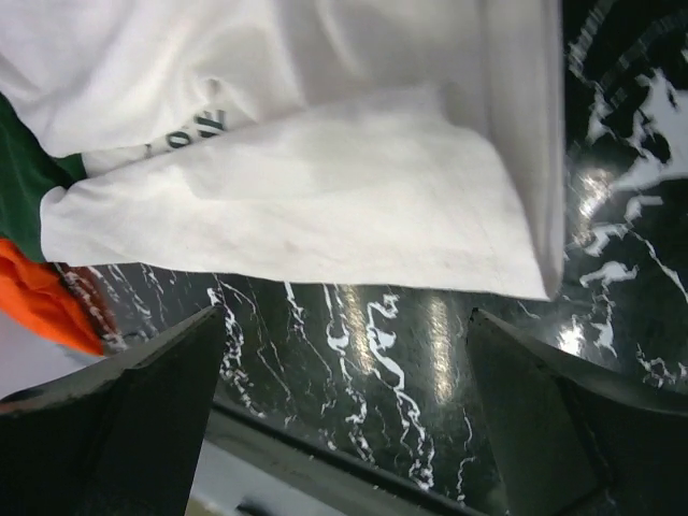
(1) Is the gripper positioned right of where the dark green sleeve at pixel column 29, row 172 is? Reply YES or NO.
Solution: YES
(2) Is the distance from the gripper's pointing line to the cloth at pixel column 345, row 176 more than 20 millimeters? Reply YES or NO.
Solution: NO
(3) Would getting the dark green sleeve at pixel column 29, row 172 to the cloth at pixel column 345, row 176 involve moving it closer to the camera or farther from the camera?
Solution: closer
